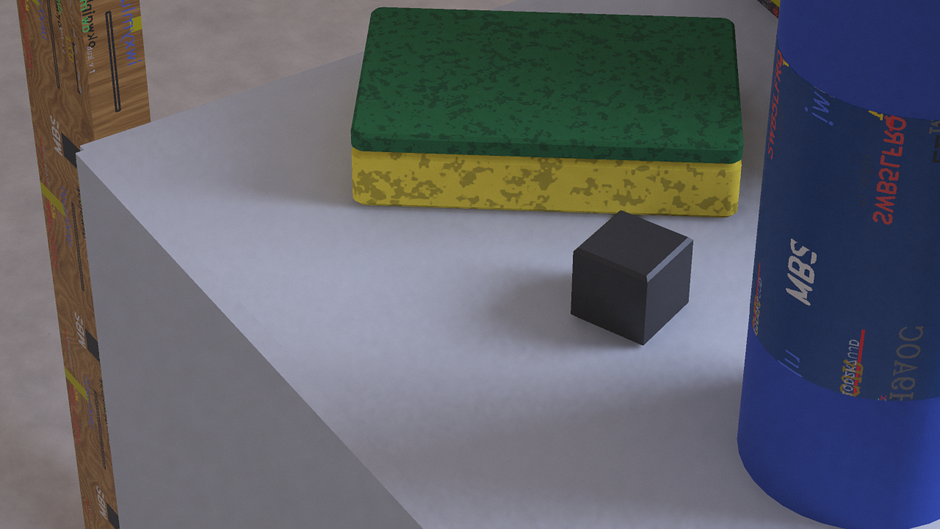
How far off is the sponge seen at [548, 112] from the block seen at [631, 277]? No need to be exact. Reply in plain English. Straight line: 3 in.
Could you tell me how far apart the spot at [339, 524] and the spot at [530, 60] really are? No need to be exact. Reply in plain English. approx 6 in
What depth would a depth sensor at the camera report for the block seen at [631, 277]? No need to be exact. Reply in plain English. I'd estimate 23 in.
What's farther from the viewpoint: the spot at [820, 257] or the spot at [736, 92]? Reply in plain English. That's the spot at [736, 92].
